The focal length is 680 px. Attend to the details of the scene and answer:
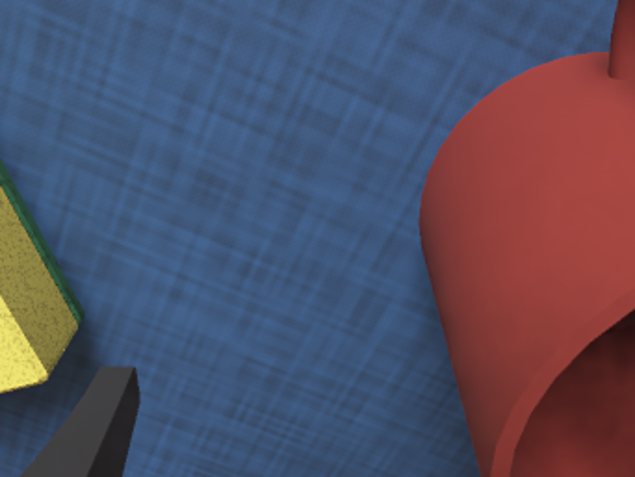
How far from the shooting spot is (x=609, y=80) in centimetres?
15.7

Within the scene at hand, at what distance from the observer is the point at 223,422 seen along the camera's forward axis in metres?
0.238

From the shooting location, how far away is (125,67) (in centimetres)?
18.5

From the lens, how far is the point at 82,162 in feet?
0.645

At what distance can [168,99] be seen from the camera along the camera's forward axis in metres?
0.188

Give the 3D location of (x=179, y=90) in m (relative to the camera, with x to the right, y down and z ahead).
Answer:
(-0.038, -0.041, 0.187)

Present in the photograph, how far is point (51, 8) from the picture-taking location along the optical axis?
17.8 cm

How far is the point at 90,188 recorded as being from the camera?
0.656 ft

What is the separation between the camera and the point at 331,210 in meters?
0.202

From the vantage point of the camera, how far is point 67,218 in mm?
204
